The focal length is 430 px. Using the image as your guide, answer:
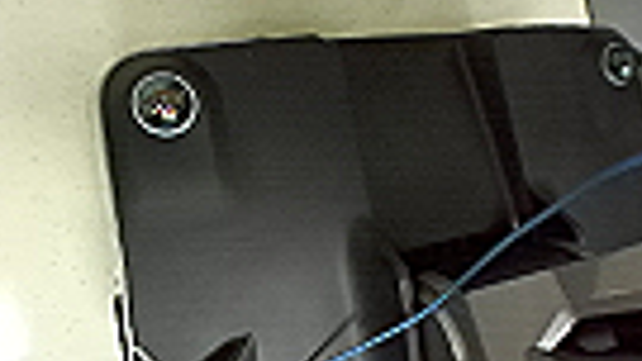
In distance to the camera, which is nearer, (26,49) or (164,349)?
(164,349)

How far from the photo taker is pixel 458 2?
2.650 feet

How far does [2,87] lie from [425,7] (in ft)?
2.23

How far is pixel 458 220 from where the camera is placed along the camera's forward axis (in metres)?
0.46

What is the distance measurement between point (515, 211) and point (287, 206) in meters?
0.27

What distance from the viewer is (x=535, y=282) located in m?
0.30

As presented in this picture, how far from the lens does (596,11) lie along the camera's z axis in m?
0.90

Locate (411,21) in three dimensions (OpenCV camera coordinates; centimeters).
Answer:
(16.3, -28.8, 77.3)

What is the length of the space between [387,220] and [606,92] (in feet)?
1.10

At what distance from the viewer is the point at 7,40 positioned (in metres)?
0.57

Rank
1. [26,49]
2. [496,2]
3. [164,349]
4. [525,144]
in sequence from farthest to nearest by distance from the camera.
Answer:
[496,2] → [26,49] → [525,144] → [164,349]

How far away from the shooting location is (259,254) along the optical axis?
1.229ft

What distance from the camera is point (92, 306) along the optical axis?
0.59 m

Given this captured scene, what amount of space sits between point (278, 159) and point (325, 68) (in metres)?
0.10

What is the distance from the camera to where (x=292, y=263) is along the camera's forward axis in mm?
378

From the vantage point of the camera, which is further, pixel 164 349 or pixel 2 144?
pixel 2 144

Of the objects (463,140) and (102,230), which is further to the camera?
(102,230)

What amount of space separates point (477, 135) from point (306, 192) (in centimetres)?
23.2

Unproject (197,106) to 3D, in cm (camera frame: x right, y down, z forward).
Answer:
(-10.5, -6.2, 36.3)

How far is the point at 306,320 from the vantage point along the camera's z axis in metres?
0.37

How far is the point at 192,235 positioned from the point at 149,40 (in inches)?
15.19

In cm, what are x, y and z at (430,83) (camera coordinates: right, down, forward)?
(12.6, -11.2, 49.5)

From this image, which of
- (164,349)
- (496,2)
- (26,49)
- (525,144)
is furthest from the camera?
(496,2)
